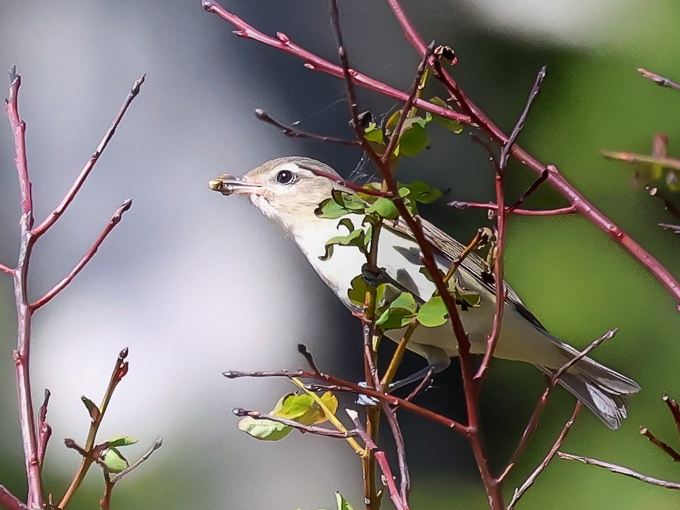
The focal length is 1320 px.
Operator: What distance is the small gray bird @ column 403, row 266 from the camera at?
[A] 4 centimeters [B] 19 centimeters [C] 39 centimeters [D] 9 centimeters
Robot: [C] 39 centimeters
Operator: Checking: how far is the thin twig @ column 89, row 163 from the surface at column 266, row 428?
[A] 5 centimeters [B] 7 centimeters
Robot: [B] 7 centimeters
Operator: For the log: distance between the small gray bird @ column 403, row 266 and the reddish twig @ column 21, row 301?
[A] 5 centimeters [B] 8 centimeters [C] 13 centimeters [D] 3 centimeters
Robot: [C] 13 centimeters
